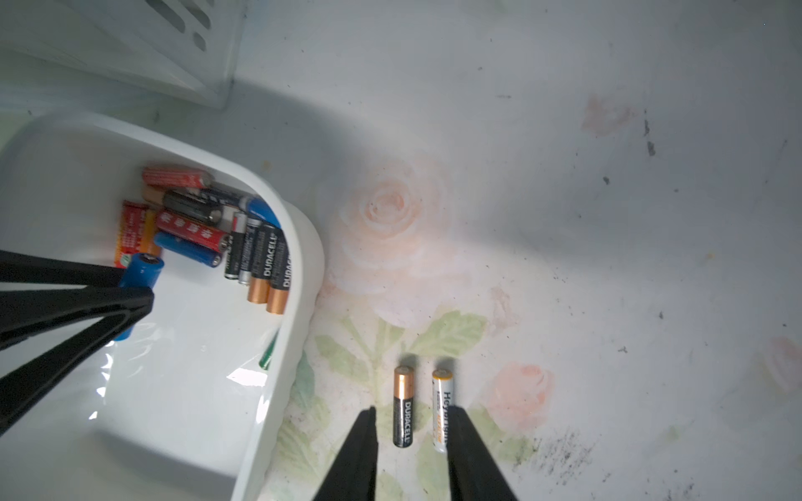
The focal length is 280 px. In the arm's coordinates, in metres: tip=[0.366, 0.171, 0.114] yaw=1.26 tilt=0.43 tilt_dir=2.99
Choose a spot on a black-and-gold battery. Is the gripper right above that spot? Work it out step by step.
Black-and-gold battery: at (405, 373)
Where the gripper would land: (414, 329)
Offset right in the image ≈ -0.006 m
Offset up in the image ≈ -0.025 m
Image right, in the arm's axes = (cos(yaw), sin(yaw)) = (cos(1.26), sin(1.26)) = (0.306, 0.952)
Image up, in the arm's axes = (-sin(yaw), cos(yaw)) = (-0.952, 0.306)
Move = offset right × image right + offset up × image up = -0.006 × (0.306, 0.952) + (-0.025) × (-0.952, 0.306) = (0.022, -0.013) m
Goal = tip + move = (0.366, 0.171) + (0.022, -0.013) = (0.388, 0.158) m
Length of the move = √(0.022² + (-0.013)²) = 0.026 m
Lined up (within 0.02 m)? 0.026 ≥ 0.02, so no
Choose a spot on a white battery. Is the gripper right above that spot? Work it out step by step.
White battery: at (441, 376)
Where the gripper would land: (414, 329)
Offset right in the image ≈ 0.018 m
Offset up in the image ≈ -0.027 m
Image right, in the arm's axes = (cos(yaw), sin(yaw)) = (cos(1.26), sin(1.26)) = (0.306, 0.952)
Image up, in the arm's axes = (-sin(yaw), cos(yaw)) = (-0.952, 0.306)
Move = offset right × image right + offset up × image up = 0.018 × (0.306, 0.952) + (-0.027) × (-0.952, 0.306) = (0.031, 0.009) m
Goal = tip + move = (0.366, 0.171) + (0.031, 0.009) = (0.397, 0.180) m
Length of the move = √(0.031² + 0.009²) = 0.032 m
Lined up (within 0.02 m)? 0.032 ≥ 0.02, so no
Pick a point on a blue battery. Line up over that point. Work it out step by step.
Blue battery: at (193, 251)
Where the gripper would land: (414, 329)
Offset right in the image ≈ -0.149 m
Offset up in the image ≈ 0.050 m
Image right, in the arm's axes = (cos(yaw), sin(yaw)) = (cos(1.26), sin(1.26)) = (0.306, 0.952)
Image up, in the arm's axes = (-sin(yaw), cos(yaw)) = (-0.952, 0.306)
Move = offset right × image right + offset up × image up = -0.149 × (0.306, 0.952) + 0.050 × (-0.952, 0.306) = (-0.093, -0.127) m
Goal = tip + move = (0.366, 0.171) + (-0.093, -0.127) = (0.273, 0.044) m
Length of the move = √((-0.093)² + (-0.127)²) = 0.157 m
Lined up to begin with (within 0.02 m)? 0.157 ≥ 0.02, so no
